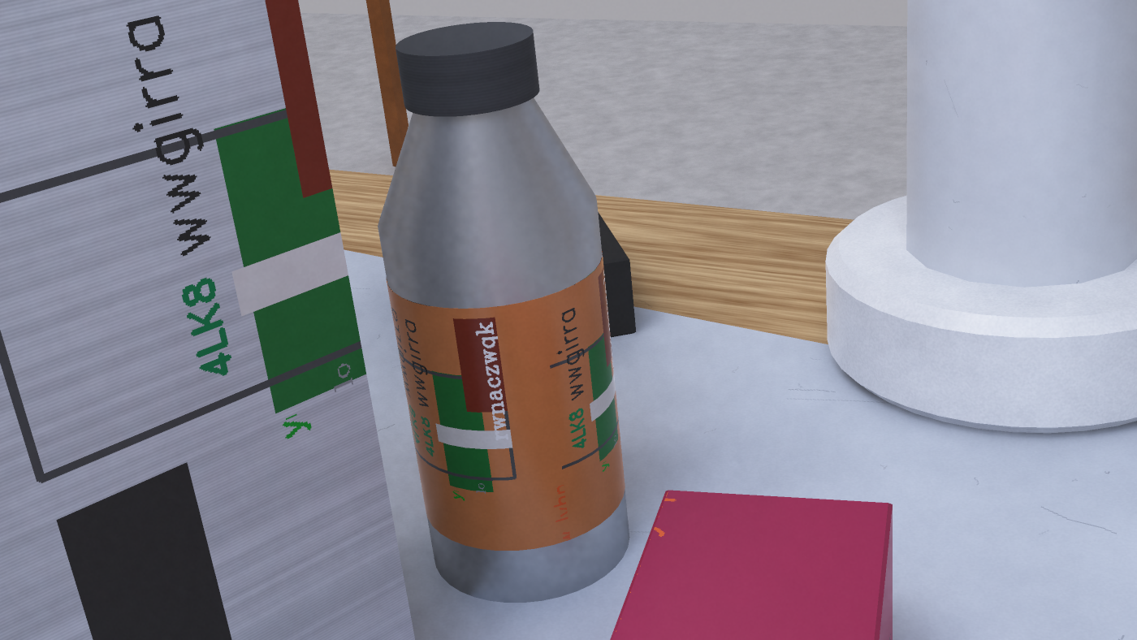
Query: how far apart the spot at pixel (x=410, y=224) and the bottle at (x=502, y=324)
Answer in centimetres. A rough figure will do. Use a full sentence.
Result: A straight line from the spot at pixel (x=410, y=224) to the bottle at (x=502, y=324) would be 3 centimeters long.
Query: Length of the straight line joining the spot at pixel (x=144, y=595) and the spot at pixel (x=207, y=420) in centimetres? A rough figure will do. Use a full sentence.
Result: The distance separating the spot at pixel (x=144, y=595) and the spot at pixel (x=207, y=420) is roughly 3 centimeters.
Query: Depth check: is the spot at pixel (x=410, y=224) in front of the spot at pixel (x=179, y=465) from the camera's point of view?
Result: No.
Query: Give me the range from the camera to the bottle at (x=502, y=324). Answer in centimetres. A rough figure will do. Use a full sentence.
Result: The range from the camera to the bottle at (x=502, y=324) is 29 centimeters.
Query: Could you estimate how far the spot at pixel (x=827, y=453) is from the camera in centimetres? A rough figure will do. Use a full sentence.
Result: The depth at the spot at pixel (x=827, y=453) is 37 centimeters.
